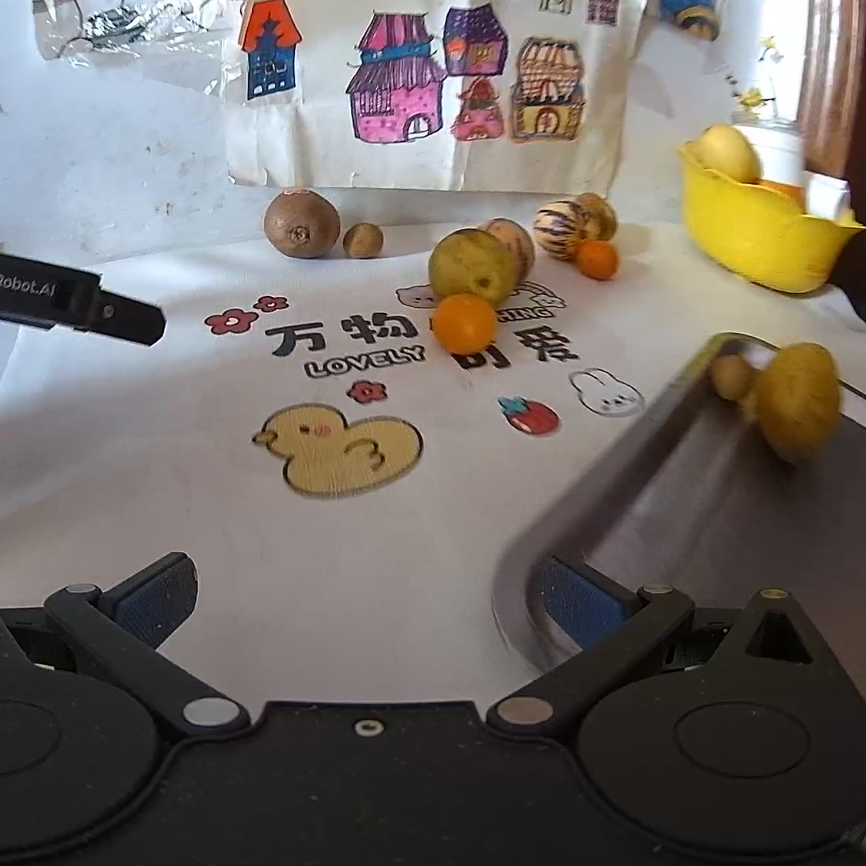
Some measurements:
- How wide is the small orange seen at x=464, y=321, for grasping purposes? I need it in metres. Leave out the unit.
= 0.035
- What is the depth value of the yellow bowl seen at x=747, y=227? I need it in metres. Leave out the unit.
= 0.359
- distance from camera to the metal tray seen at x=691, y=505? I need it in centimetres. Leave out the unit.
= 20.2
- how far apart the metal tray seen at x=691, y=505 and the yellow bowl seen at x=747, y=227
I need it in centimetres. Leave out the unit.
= 32.4
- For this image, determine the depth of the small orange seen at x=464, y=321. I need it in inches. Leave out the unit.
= 10.7
